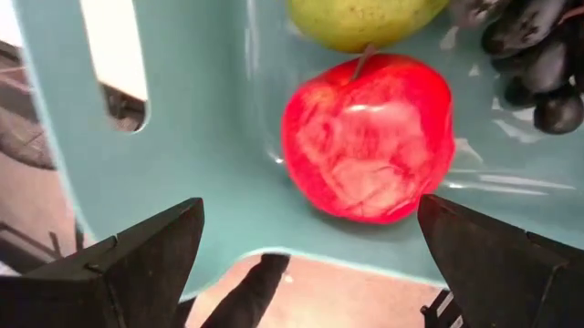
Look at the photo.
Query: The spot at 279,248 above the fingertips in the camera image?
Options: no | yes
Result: no
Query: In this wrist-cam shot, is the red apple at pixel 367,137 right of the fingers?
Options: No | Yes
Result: Yes
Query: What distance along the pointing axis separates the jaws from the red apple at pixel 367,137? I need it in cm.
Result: 2.0 cm.
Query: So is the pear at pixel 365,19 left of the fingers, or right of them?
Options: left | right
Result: right
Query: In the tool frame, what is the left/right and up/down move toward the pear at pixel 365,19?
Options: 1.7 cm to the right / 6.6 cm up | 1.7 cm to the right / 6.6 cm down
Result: 1.7 cm to the right / 6.6 cm up
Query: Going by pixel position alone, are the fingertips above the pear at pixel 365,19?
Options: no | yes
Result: no
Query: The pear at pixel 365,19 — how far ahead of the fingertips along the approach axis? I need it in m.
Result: 0.022 m.
